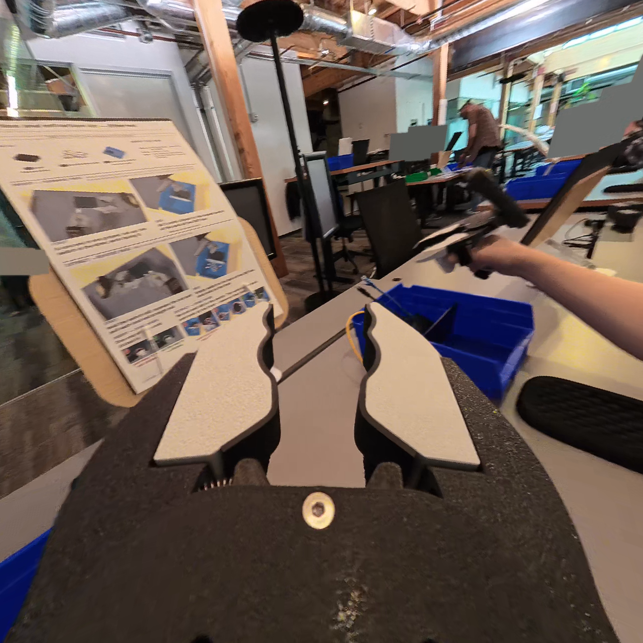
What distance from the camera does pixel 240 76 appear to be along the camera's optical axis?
4.38m

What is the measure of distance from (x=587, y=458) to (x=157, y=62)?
4750 millimetres

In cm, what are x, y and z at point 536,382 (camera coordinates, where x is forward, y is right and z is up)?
(45.5, 36.2, -10.2)

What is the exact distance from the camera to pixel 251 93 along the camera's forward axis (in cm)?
456.0

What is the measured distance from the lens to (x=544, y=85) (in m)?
4.80

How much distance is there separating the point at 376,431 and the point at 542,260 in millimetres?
503

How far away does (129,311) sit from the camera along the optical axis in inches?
15.73

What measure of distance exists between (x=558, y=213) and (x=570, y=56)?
6657 mm

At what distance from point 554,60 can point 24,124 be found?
746.6 cm

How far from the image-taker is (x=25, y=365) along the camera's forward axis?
2494 millimetres

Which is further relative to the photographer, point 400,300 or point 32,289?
point 400,300

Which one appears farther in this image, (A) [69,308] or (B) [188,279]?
(B) [188,279]

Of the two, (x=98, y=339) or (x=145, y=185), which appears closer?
(x=98, y=339)

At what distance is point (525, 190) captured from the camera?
165.8cm

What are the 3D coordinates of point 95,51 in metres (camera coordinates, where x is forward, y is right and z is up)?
(2.737, -2.289, 2.741)

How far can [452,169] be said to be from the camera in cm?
445.5

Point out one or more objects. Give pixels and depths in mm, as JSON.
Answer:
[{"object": "black pole stand", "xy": [293, 138], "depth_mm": 1858}, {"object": "grey table", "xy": [313, 417], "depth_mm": 488}, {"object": "instruction board", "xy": [132, 243], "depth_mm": 411}, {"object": "bin", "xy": [480, 334], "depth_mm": 598}]

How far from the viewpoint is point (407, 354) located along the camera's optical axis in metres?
0.09
